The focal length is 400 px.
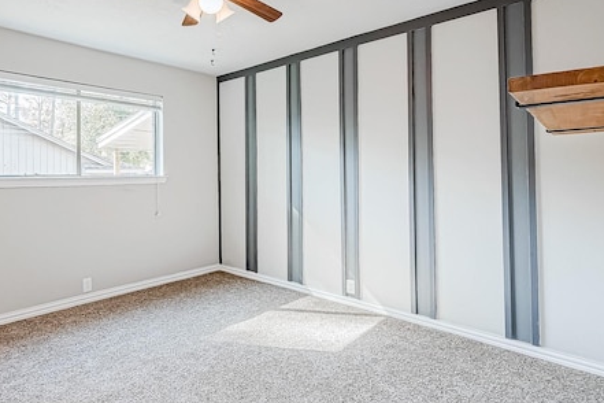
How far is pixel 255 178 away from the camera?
4.60 metres

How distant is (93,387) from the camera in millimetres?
2342

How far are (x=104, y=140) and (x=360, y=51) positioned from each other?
2650 millimetres

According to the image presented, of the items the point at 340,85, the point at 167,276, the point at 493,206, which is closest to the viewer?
the point at 493,206

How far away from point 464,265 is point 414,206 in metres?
0.56

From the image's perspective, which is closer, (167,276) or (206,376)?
(206,376)

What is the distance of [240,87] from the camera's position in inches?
183

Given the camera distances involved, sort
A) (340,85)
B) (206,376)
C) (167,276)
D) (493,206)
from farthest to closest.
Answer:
(167,276) → (340,85) → (493,206) → (206,376)

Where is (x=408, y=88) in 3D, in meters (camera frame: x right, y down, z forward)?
(0.86, -0.93, 3.36)

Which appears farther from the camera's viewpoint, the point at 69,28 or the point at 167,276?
the point at 167,276

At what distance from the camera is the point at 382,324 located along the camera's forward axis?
3.46 m

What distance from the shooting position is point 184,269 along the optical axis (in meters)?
4.66

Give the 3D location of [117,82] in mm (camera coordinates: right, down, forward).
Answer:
(-1895, -1213, 3874)

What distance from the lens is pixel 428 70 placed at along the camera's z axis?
3.25 metres

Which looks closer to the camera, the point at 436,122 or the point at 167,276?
the point at 436,122

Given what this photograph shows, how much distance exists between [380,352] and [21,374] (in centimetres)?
232

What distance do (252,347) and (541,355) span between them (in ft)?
6.22

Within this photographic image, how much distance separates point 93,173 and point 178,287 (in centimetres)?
149

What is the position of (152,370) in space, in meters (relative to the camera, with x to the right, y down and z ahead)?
(-0.95, 1.06, 2.56)

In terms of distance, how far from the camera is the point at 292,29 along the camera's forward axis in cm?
339

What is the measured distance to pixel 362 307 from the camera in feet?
12.5

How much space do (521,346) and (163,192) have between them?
3.47 metres

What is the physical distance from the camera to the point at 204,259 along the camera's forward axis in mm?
4899
